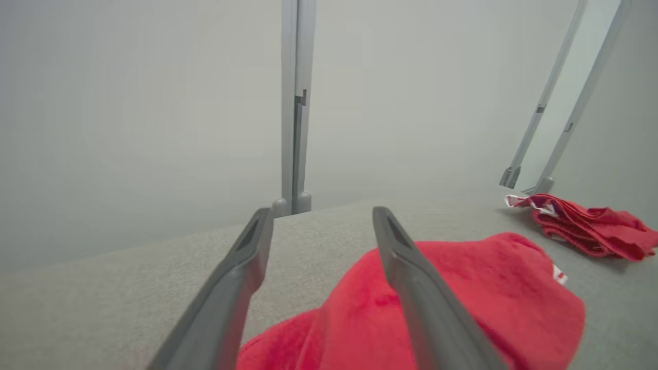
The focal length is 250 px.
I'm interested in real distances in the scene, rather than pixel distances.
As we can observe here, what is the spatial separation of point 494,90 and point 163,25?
3.099 feet

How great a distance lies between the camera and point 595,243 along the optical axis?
30.9 cm

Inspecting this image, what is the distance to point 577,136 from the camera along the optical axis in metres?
0.911

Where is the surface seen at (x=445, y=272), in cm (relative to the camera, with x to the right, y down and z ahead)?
(8.0, 5.1, 17.0)

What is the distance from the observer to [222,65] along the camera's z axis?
461 millimetres

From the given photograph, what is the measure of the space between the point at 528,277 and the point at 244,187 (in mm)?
551

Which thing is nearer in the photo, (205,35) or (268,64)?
(205,35)

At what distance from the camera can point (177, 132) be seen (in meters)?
0.476

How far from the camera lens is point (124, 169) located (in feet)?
1.523

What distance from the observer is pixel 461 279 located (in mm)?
163

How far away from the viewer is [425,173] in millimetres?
878

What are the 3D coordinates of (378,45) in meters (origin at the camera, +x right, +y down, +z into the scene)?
(0.118, -0.359, 0.584)

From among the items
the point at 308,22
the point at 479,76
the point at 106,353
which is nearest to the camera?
the point at 106,353

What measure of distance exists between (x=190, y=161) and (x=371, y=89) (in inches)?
17.87

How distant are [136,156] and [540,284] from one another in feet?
1.953

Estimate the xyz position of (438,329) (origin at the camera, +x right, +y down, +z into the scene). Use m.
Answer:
(0.026, 0.031, 0.058)

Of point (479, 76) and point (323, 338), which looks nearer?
point (323, 338)

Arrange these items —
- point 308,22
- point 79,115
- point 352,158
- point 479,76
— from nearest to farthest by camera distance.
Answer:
point 79,115, point 308,22, point 352,158, point 479,76

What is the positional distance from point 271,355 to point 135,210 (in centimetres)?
50.7

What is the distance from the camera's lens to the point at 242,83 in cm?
49.1

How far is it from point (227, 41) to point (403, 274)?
52.3 cm

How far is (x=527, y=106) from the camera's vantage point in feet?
3.149
